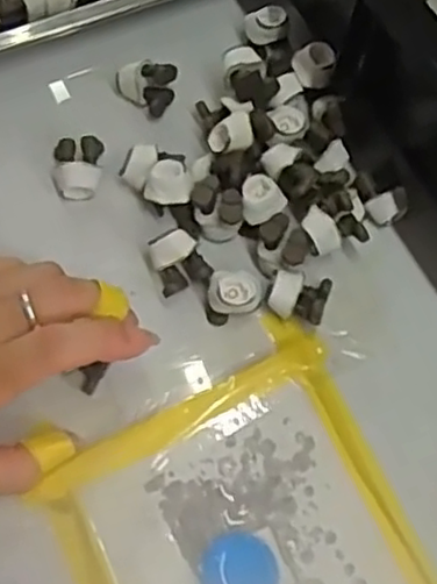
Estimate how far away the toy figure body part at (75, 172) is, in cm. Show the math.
Edges: (78, 138), (78, 201)
Actual size ≈ 3.1 cm
Size in the image = 201 − 138 = 63 px
Focal length ≈ 770 px
Depth = focal length × actual size ÷ size in the image = 770 × 3.1 ÷ 63 = 37.9 cm
